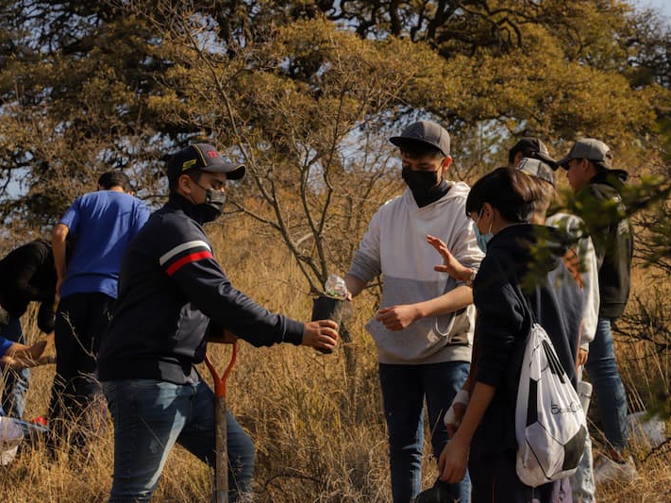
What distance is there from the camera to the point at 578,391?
3.25m

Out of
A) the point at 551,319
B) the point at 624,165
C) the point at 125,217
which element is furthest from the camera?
the point at 624,165

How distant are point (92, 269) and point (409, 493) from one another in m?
2.91

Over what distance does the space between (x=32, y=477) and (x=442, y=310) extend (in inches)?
109

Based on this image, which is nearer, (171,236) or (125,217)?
(171,236)

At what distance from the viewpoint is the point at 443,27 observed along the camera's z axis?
15.8m

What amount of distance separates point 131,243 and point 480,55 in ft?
41.7

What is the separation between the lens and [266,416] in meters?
5.20

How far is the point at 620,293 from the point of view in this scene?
14.7 ft

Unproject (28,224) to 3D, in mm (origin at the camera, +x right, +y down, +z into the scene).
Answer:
(-4340, -387, 12110)

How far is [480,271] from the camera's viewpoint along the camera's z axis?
8.89 feet

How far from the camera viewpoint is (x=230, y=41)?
6897 mm

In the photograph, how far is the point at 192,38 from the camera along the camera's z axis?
6034 millimetres

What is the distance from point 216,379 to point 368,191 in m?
3.43

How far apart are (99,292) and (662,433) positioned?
351cm

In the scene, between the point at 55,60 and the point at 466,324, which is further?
the point at 55,60

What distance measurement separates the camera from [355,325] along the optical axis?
6699 millimetres

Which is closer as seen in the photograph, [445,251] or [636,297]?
[445,251]

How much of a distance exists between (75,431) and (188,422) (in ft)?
6.55

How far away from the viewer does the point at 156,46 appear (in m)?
12.9

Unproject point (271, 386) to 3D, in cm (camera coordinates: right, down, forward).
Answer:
(-41, 86, 545)

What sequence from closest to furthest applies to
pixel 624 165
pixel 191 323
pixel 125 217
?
pixel 191 323 → pixel 125 217 → pixel 624 165

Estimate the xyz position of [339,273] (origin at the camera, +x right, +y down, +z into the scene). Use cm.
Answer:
(3, 17, 679)
